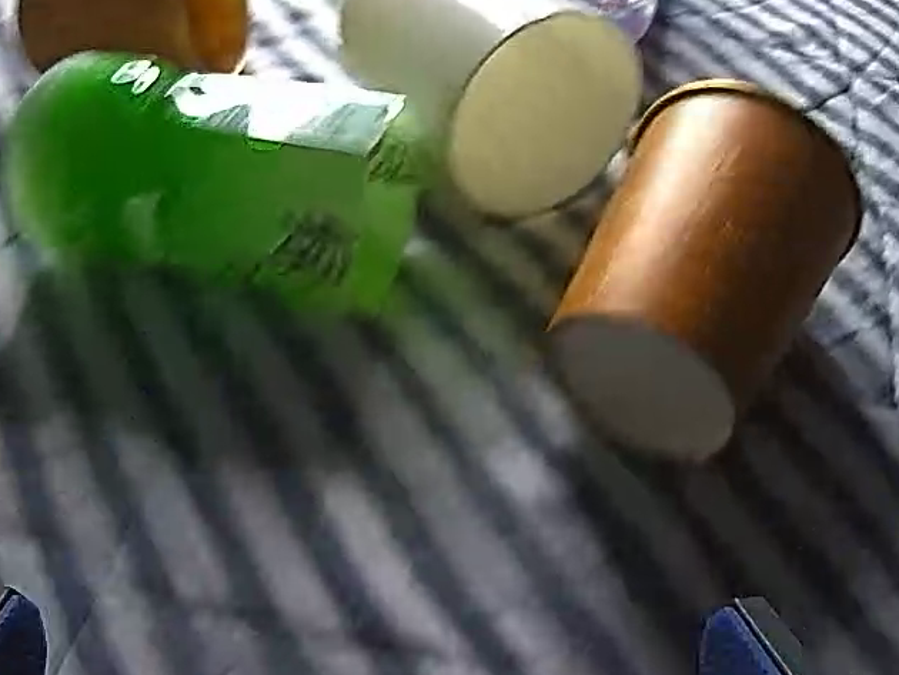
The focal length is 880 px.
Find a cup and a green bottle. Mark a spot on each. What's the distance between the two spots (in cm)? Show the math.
Cup: at (729, 220), depth ≈ 20.0 cm
Green bottle: at (254, 181), depth ≈ 23.6 cm
Gap across the image ≈ 12.0 cm
Depth gap = 23.6 - 20.0 = 3.6 cm
Total distance = √(gap across the image² + depth gap²) = √(12.0² + 3.6²) = 12.5 cm
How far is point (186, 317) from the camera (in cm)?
26.9
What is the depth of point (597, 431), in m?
0.233
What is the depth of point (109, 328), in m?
0.267
